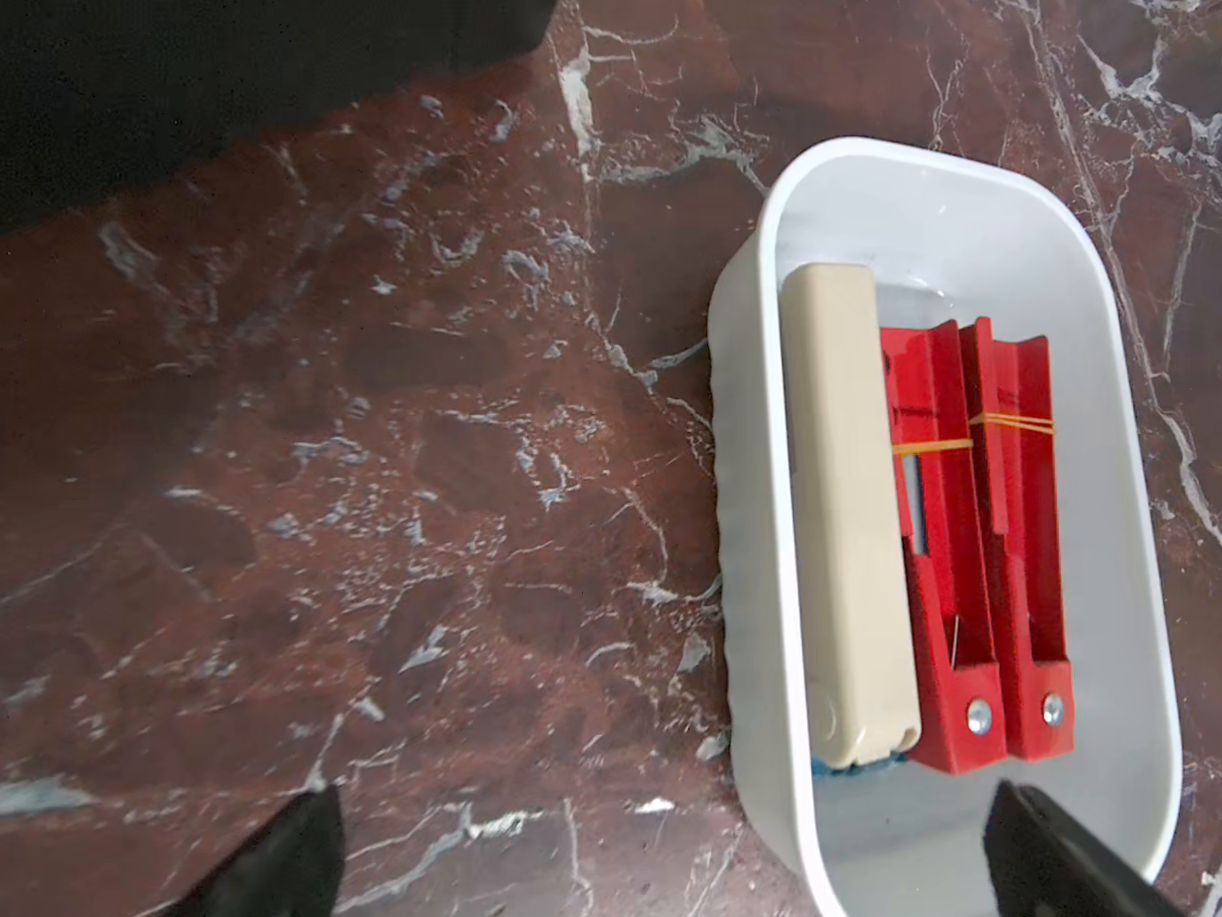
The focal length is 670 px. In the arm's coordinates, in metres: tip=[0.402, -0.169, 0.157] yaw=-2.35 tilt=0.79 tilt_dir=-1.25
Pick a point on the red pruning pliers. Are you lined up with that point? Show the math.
Red pruning pliers: at (955, 565)
Spot straight below the gripper: (485, 693)
Error right in the image ≈ 0.151 m
Error up in the image ≈ 0.038 m
Image right, in the arm's axes = (cos(yaw), sin(yaw)) = (cos(-2.35), sin(-2.35)) = (-0.703, -0.711)
Image up, in the arm's axes = (-sin(yaw), cos(yaw)) = (0.711, -0.703)
Move = error right × image right + error up × image up = 0.151 × (-0.703, -0.711) + 0.038 × (0.711, -0.703) = (-0.079, -0.134) m
Goal = tip + move = (0.402, -0.169) + (-0.079, -0.134) = (0.323, -0.303) m
Distance to move = √((-0.079)² + (-0.134)²) = 0.156 m
Lined up (within 0.02 m)? 0.156 ≥ 0.02, so no
